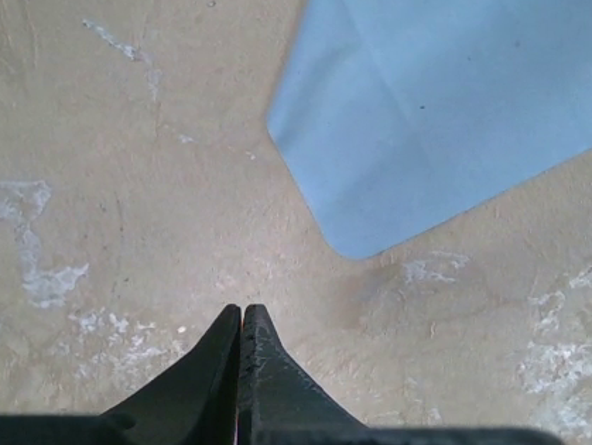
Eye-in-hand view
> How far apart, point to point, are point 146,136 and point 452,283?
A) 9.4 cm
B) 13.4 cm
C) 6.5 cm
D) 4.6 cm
B
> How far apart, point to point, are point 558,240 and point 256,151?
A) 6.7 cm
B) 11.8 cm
B
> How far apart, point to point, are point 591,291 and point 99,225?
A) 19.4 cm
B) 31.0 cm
A
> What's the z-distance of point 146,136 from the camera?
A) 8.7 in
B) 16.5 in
A
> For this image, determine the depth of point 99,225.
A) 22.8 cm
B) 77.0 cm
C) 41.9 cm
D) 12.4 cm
A
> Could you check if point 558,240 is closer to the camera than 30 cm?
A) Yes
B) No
A
